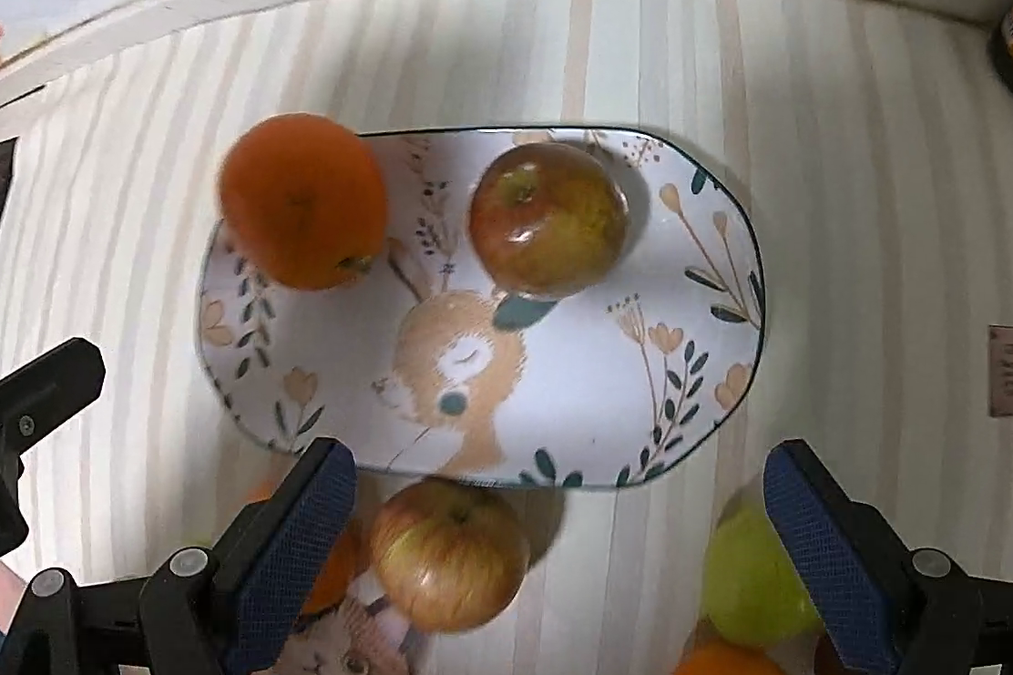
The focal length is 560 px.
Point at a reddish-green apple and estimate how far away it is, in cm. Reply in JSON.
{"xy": [447, 546], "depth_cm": 18.7}
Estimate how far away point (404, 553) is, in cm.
18.6
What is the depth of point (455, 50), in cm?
29.6
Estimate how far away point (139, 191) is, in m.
0.306
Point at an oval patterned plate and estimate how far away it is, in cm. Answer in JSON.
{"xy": [432, 373], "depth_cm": 25.1}
